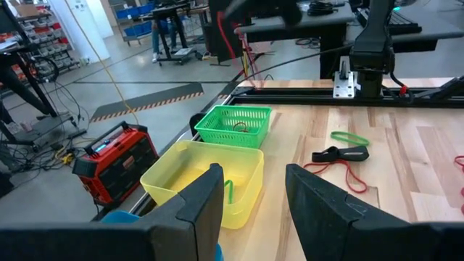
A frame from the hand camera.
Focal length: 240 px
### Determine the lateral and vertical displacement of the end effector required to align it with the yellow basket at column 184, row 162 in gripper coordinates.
113 millimeters left, then 168 millimeters down

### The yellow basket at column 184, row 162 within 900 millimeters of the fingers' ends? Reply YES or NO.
YES

